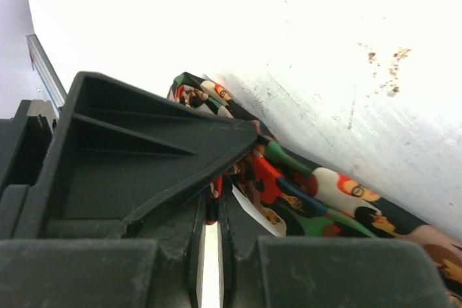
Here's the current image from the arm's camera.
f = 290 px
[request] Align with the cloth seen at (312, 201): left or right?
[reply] right
